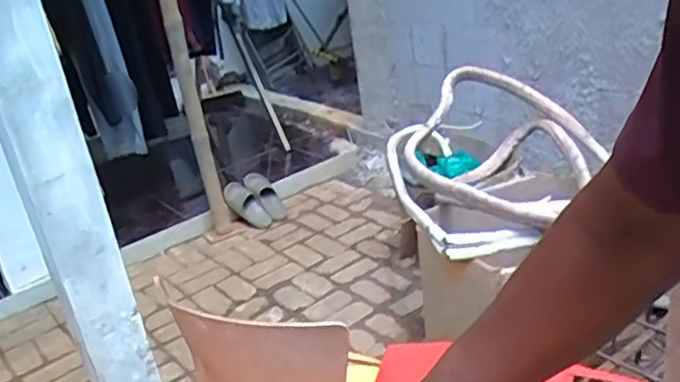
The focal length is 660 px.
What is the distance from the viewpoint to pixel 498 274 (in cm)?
156.7

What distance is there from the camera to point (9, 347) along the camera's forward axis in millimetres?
2300

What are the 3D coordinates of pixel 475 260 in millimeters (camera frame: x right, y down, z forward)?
(324, 167, 1583)

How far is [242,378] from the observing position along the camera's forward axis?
1060 mm

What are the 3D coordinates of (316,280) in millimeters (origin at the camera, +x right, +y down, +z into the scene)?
(-85, 319, 2354)

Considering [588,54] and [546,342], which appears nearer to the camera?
[546,342]

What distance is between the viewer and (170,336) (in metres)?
2.154

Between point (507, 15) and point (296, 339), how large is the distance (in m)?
1.811

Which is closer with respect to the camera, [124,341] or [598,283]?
[598,283]

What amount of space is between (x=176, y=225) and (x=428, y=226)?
1.364 meters

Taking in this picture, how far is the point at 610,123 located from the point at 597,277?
6.672 ft

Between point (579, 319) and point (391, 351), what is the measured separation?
842mm

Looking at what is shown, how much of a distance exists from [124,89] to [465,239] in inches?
56.86

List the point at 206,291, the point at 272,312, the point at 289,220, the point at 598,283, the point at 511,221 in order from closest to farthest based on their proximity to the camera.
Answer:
the point at 598,283, the point at 511,221, the point at 272,312, the point at 206,291, the point at 289,220

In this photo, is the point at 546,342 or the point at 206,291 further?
the point at 206,291

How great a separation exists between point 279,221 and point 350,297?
645 millimetres

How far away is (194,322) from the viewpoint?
1037mm

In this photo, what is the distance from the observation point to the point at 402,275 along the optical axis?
91.98 inches

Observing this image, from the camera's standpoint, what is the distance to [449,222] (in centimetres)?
173.6

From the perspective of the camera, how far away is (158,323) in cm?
227.6

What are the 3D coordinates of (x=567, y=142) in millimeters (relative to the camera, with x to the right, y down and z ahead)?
(675, -145, 1964)

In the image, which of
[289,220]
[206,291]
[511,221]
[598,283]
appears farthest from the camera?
[289,220]

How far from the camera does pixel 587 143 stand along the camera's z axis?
1.880m
